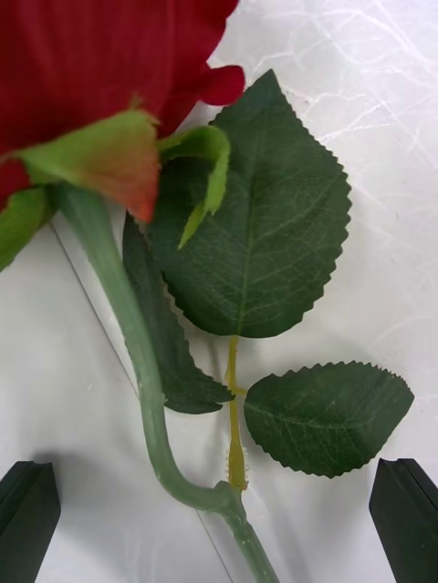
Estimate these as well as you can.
[request] i need the depth for the spot at (258, 85)
Round it.
[reply] 9 centimeters.
[request] Who is nearer to the camera, the spot at (271, 164) or the spot at (371, 301)?
[reply] The spot at (271, 164).
[request] what depth is the spot at (279, 231) at
Round it.
[reply] 8 centimeters.
[request] the camera and the spot at (95, 468) more than 5 centimeters apart? (Y/N)
[reply] Y.
[request] How far away does the spot at (269, 466) sit from the point where this was shot? Round it.
[reply] 11 centimeters.
[request] I'd like the distance from the camera to the spot at (212, 321). Round it.
[reply] 8 centimeters.
[request] The spot at (212, 321) from the spot at (269, 466), distance? Round it.
[reply] 6 centimeters.
